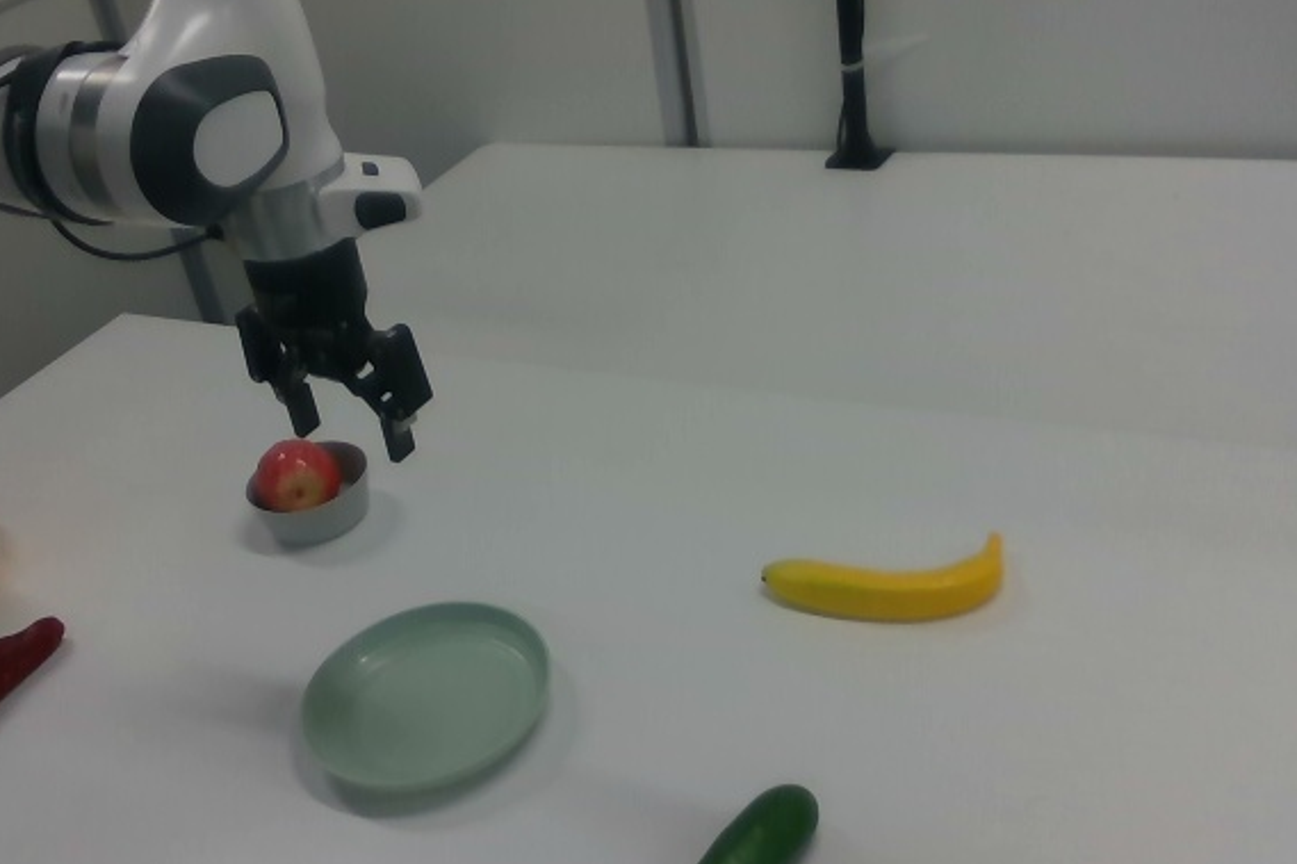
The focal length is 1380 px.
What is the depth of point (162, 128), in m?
0.74
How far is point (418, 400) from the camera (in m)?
0.94
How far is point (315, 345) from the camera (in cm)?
94.7
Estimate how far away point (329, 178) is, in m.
0.87
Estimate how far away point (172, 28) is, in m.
0.77
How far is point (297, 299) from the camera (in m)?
0.90
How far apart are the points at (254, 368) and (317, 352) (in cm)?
8.8
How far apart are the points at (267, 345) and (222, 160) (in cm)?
24.2
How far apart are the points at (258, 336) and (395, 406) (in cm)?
12.2
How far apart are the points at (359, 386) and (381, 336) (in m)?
0.04
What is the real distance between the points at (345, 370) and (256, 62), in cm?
22.1
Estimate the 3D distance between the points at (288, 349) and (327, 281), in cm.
7.8
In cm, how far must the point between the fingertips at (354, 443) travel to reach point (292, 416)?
5.0
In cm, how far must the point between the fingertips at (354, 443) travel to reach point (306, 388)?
5.5
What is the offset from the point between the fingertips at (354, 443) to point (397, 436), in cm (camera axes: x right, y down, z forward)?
3.7, -0.5, -4.4
